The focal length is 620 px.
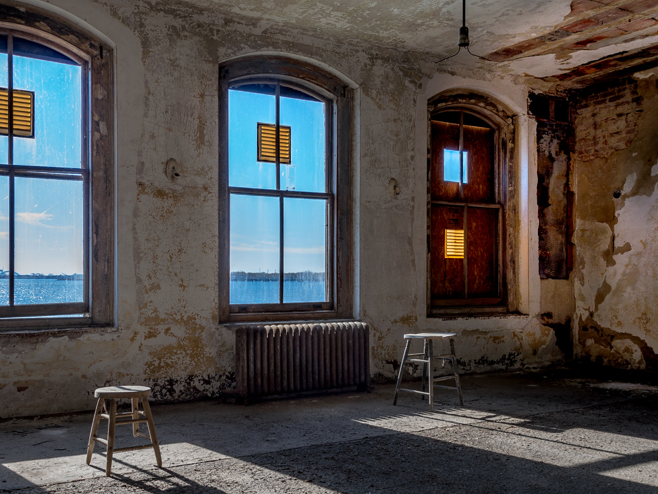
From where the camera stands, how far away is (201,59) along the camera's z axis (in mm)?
5364

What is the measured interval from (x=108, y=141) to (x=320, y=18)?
216 cm

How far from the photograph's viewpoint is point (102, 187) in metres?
5.03

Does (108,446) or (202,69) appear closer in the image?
(108,446)

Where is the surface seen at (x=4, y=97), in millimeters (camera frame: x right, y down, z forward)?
(-2475, -1139, 4724)

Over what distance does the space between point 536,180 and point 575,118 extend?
42.9 inches

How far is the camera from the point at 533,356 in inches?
284

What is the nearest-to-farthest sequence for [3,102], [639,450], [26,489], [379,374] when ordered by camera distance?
[26,489], [639,450], [3,102], [379,374]

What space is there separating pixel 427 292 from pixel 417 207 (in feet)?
3.01

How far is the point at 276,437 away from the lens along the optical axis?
4143 mm

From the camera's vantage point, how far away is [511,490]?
314 cm

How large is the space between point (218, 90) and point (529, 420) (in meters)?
3.76

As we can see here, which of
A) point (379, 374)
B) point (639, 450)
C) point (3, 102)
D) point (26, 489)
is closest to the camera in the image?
point (26, 489)

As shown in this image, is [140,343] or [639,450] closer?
[639,450]

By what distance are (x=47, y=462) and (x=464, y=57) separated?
17.9ft

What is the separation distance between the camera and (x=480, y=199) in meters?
7.24

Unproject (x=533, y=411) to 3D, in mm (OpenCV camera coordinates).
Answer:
(1624, 1305, 4976)

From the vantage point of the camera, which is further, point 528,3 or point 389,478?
point 528,3

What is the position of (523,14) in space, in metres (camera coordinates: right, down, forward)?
(1.71, -2.04, 5.43)

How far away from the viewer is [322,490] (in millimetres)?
3103

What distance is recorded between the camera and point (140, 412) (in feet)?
11.9

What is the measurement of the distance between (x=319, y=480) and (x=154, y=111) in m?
3.31

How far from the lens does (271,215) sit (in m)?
5.90
